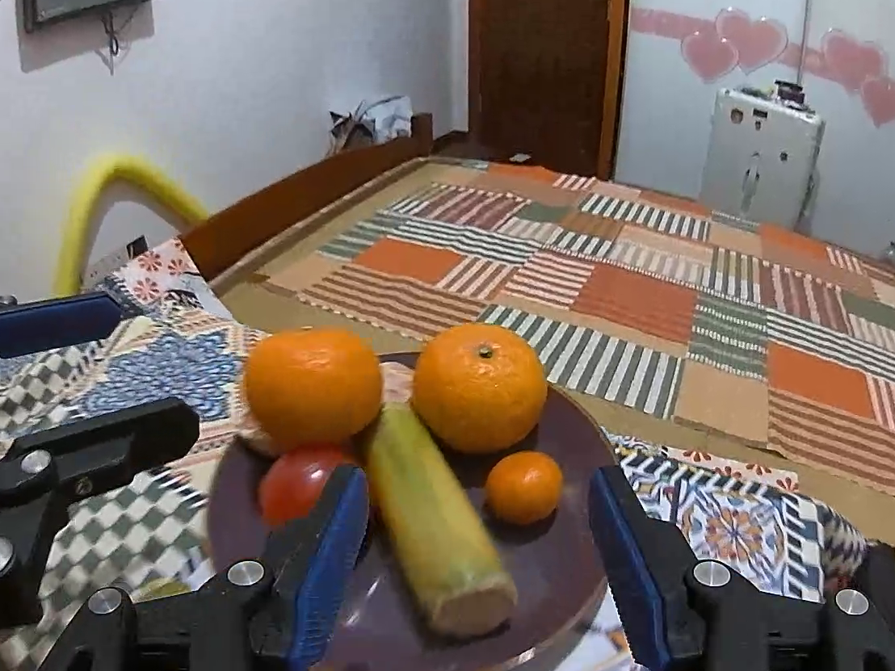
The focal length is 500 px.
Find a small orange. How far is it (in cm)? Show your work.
Pixel: (522, 489)
Edge pixels: (485, 488), (561, 488)
Apparent size = 561 - 485 = 76 px
Physical size ~ 3.3 cm
Distance = focal length * physical size / apparent size = 500 * 3.3 / 76 = 21.7 cm
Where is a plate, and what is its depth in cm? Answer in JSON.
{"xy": [383, 646], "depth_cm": 16.5}
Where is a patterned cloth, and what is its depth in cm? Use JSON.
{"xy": [665, 307], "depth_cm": 72.8}
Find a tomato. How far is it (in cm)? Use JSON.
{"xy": [293, 482], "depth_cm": 18.6}
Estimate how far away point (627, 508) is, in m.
0.098
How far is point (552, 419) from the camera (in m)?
0.259
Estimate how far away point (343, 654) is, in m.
0.158
